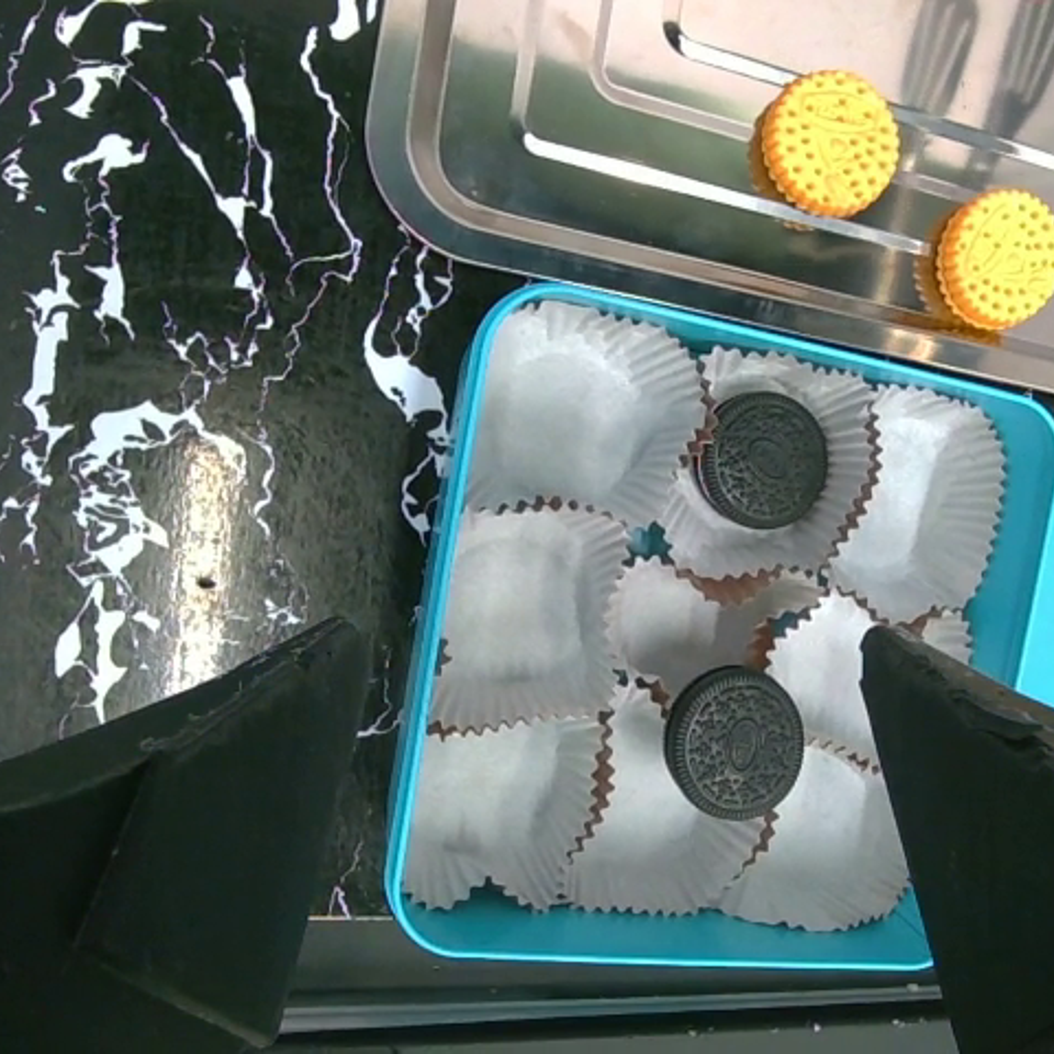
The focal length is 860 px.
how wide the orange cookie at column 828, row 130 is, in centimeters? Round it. ~5 cm.
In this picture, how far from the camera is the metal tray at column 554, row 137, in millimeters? ~273 mm.
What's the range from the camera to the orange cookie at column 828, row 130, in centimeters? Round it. ~28 cm.
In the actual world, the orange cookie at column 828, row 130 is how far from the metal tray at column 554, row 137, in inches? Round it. ~4 in.
